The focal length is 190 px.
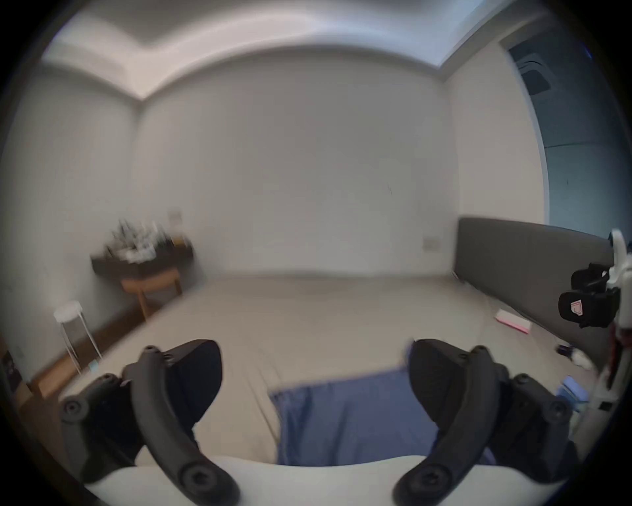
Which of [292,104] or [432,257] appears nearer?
[292,104]

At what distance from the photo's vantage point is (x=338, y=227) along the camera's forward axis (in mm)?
1344

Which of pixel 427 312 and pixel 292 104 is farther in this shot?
pixel 292 104

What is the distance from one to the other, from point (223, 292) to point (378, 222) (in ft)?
3.871

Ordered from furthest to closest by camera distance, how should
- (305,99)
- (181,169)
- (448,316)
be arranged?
(181,169), (305,99), (448,316)

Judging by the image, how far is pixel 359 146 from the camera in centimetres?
121.6

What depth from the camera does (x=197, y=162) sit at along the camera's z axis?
4.109ft

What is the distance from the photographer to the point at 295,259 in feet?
4.592

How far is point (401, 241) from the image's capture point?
1.350 metres

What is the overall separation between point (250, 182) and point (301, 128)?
56.6 cm

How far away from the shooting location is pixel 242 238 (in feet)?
4.531

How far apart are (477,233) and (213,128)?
2244 millimetres

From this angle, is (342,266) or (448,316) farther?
(342,266)

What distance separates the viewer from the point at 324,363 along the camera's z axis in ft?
1.829

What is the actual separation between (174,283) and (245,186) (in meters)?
0.908

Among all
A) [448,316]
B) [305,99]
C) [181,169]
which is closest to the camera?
[448,316]

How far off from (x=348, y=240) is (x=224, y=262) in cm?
100.7

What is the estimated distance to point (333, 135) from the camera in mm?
1203

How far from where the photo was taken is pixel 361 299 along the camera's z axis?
105.1 centimetres

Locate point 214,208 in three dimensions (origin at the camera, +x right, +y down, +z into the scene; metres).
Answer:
(-0.817, -0.366, 1.337)

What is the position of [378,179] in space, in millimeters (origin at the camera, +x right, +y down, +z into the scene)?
(455, -549, 1263)

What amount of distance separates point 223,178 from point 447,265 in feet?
6.580

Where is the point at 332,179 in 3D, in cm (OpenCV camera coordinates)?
(11.4, -53.3, 127.5)
